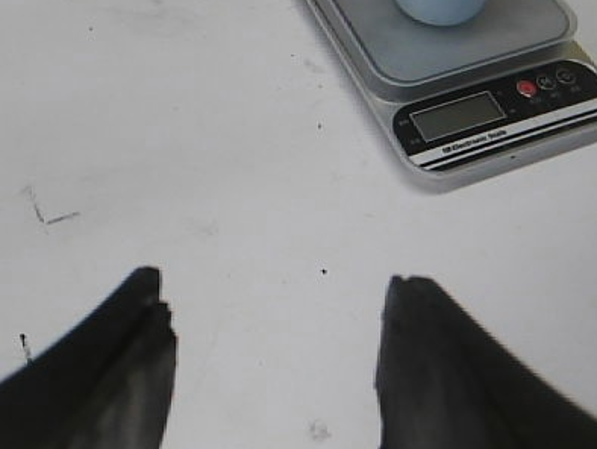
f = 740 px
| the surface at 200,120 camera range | 44.0 cm. |
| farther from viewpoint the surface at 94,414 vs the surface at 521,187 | The surface at 521,187. |
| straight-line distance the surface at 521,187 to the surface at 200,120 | 19.3 cm. |
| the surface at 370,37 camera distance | 43.4 cm. |
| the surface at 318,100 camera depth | 45.4 cm. |
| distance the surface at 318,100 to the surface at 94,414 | 38.6 cm. |
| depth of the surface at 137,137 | 43.1 cm. |
